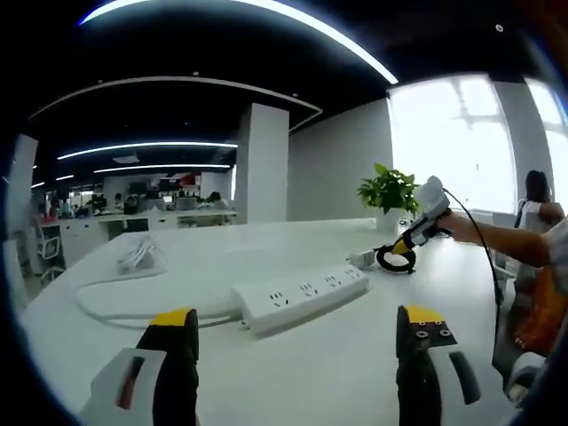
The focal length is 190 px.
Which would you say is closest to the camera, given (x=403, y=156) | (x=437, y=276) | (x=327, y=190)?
(x=437, y=276)

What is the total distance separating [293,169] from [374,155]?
76.82 inches

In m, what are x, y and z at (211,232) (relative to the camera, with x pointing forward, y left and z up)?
(0.802, 0.370, -0.043)

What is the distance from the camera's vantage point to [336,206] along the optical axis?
3.014 m

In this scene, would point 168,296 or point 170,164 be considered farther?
point 170,164

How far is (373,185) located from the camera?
0.982 m

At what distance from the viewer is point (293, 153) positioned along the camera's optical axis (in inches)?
154.88

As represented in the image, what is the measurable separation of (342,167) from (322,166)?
0.456m

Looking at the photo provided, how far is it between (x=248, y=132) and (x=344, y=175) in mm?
1686

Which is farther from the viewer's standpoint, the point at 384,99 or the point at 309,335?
the point at 384,99

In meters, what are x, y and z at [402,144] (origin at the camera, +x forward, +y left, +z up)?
(2.008, -1.431, 1.037)

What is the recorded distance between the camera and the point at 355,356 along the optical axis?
0.138 meters

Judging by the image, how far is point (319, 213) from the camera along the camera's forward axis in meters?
3.343

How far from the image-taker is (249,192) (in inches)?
105.12

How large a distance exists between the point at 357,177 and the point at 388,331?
8.987 feet

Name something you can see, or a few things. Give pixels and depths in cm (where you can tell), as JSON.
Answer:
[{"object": "long white plastic power strip", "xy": [300, 294], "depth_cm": 22.5}, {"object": "potted green plant", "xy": [390, 191], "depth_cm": 87.0}, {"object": "white desk", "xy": [293, 382], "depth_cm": 11.2}, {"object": "coiled black cable", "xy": [393, 260]}]

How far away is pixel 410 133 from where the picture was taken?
1.881 meters

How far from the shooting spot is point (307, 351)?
0.151 metres
